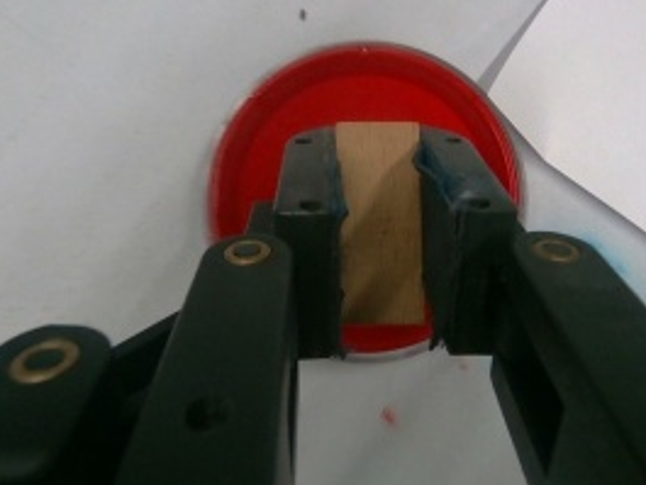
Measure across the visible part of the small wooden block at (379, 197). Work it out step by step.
Physical span ≈ 3.9 cm
Opposite edges: (377, 122), (383, 321)
Span in pixels = √((383 − 377)² + (321 − 122)²) = 199 px
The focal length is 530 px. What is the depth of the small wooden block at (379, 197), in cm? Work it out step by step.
Depth = focal length × physical span / span in pixels = 530 × 3.9 / 199 = 10.4 cm
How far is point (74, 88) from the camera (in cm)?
15.1
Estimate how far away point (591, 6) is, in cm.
14.6
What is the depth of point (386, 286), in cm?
10.2
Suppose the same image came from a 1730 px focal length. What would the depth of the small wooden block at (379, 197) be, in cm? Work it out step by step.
Depth = focal length × physical span / span in pixels = 1730 × 3.9 / 199 = 33.9 cm
